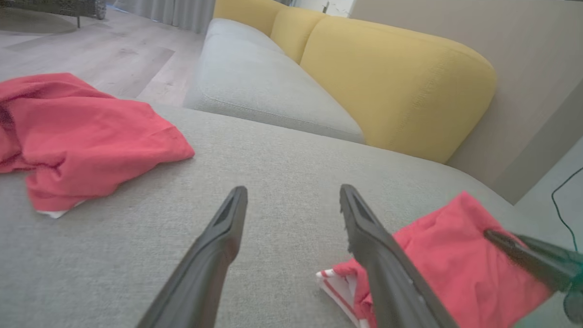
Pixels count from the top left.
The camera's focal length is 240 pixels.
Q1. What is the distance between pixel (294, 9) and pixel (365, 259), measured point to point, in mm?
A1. approximately 2210 mm

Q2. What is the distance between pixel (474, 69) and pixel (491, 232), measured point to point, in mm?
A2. approximately 618 mm

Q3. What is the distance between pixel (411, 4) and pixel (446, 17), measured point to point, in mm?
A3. approximately 268 mm

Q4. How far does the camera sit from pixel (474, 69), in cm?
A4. approximately 66 cm

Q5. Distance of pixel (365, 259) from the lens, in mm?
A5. approximately 80 mm

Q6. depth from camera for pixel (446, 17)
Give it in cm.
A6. approximately 95 cm

